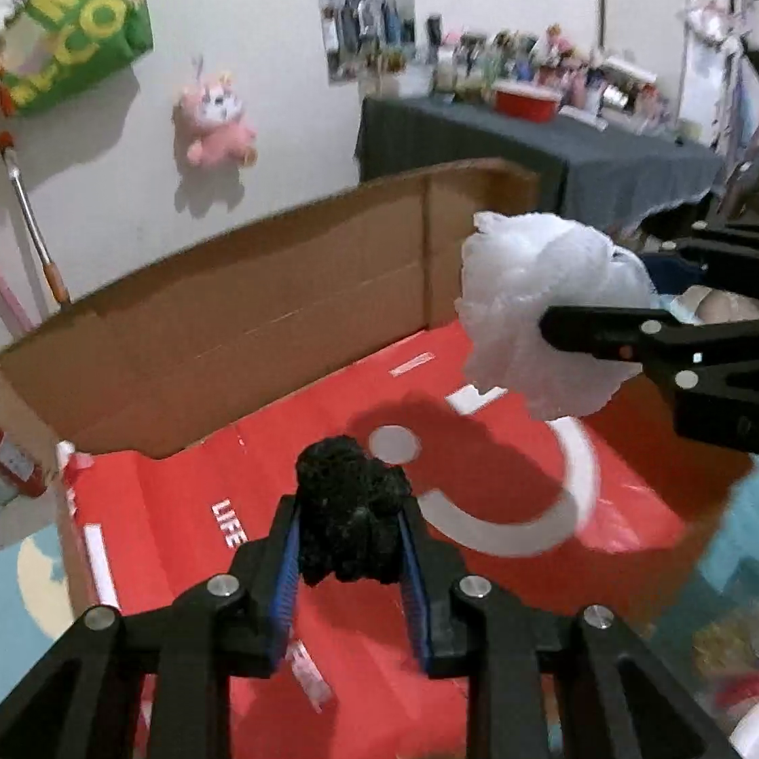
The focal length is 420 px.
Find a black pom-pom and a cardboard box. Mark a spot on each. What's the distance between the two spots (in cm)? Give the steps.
Black pom-pom: pixel (352, 497), depth ≈ 10.4 cm
Cardboard box: pixel (208, 335), depth ≈ 24.1 cm
Gap across the image ≈ 10.8 cm
Depth gap = 24.1 - 10.4 = 13.7 cm
Total distance = sqrt(gap across the image^2 + depth gap^2) = sqrt(10.8^2 + 13.7^2) = 17.4 cm
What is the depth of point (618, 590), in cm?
17.8
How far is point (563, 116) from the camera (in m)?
0.808
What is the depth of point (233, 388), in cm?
27.7
